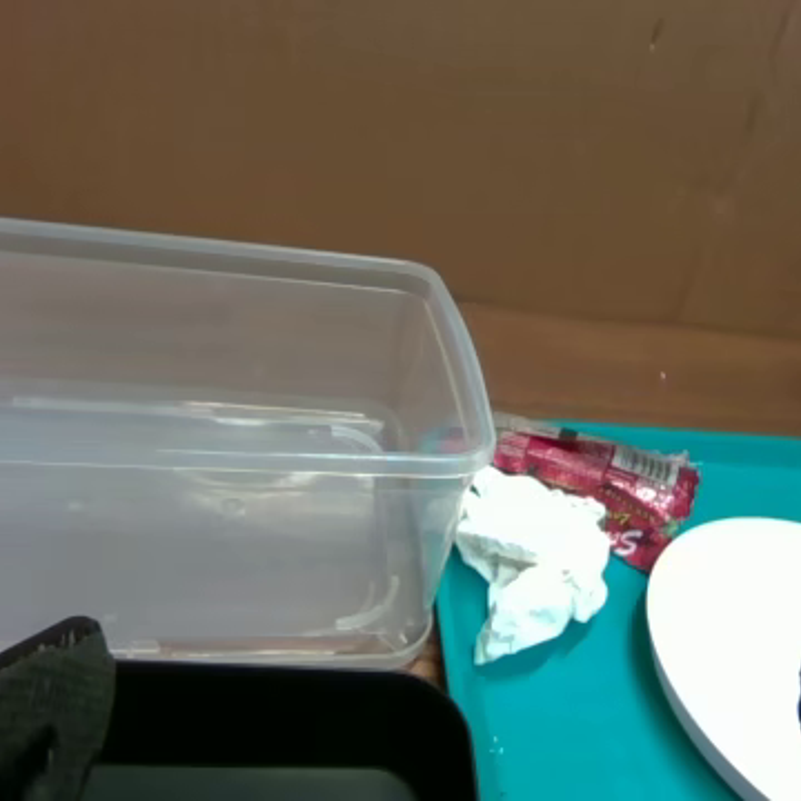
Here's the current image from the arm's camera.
Say whether the white tissue is left of the gripper.
no
You're trying to reach the pale round plate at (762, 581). Move left or right?
right
How far does the hand have to reach forward to get level with the white tissue?
7.4 inches
